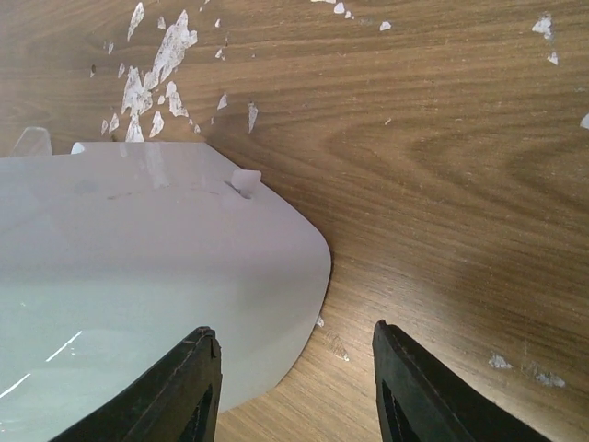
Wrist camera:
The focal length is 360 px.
Q: Distance of pixel (480, 244) from the lens?
A: 0.109 m
Q: Where along the depth axis is pixel (134, 389), counting from the camera?
A: 0.062 m
Q: the camera and pixel (332, 342) more than 0.08 m apart?
A: yes
Q: distance camera pixel (282, 414)
A: 0.163 m
Q: From the camera, how far is pixel (155, 140)?
A: 0.229 m
Q: What's the distance from my viewpoint to pixel (427, 46)?
A: 0.118 m
Q: Depth estimate for pixel (249, 411), please.
A: 0.177 m
Q: Using depth, how far is pixel (332, 342) from pixel (155, 140)?
A: 0.168 m
